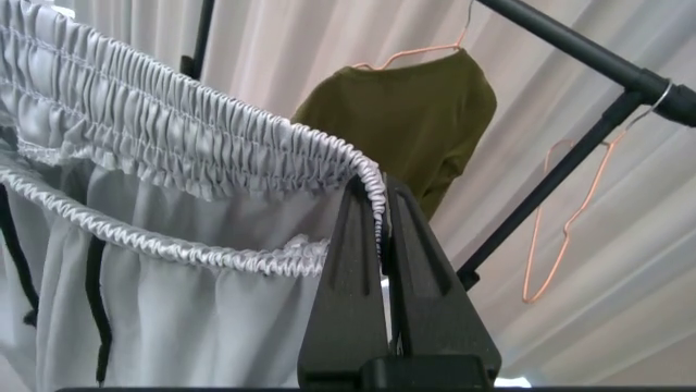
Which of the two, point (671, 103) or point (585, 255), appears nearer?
point (671, 103)

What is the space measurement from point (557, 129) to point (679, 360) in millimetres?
802

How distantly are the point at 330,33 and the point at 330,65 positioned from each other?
0.380ft

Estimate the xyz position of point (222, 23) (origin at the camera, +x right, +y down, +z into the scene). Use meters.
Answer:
(-0.532, -0.742, 1.507)

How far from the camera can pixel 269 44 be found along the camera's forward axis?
1457mm

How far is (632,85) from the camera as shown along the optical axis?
437mm

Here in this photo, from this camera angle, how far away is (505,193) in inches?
46.42

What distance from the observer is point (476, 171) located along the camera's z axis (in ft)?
3.952

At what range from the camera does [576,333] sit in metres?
1.201

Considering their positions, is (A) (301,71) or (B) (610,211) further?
(A) (301,71)

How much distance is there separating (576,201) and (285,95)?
115.9 cm

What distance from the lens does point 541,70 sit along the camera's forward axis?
0.992m

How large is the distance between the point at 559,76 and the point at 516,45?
0.492ft

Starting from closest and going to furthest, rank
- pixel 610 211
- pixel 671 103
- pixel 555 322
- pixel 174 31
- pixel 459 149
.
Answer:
pixel 671 103
pixel 459 149
pixel 610 211
pixel 555 322
pixel 174 31

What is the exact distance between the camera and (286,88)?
59.04 inches

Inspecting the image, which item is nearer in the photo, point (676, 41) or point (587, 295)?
point (676, 41)

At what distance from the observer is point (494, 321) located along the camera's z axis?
137.3 cm

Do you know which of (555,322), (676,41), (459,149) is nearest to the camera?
(459,149)

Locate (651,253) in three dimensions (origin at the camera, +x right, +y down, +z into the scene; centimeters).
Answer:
(88.4, 16.7, 99.9)

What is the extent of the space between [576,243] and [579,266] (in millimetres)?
88

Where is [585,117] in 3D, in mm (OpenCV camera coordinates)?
(675, -220, 977)

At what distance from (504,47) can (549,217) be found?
0.552m

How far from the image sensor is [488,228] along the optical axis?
1.233m
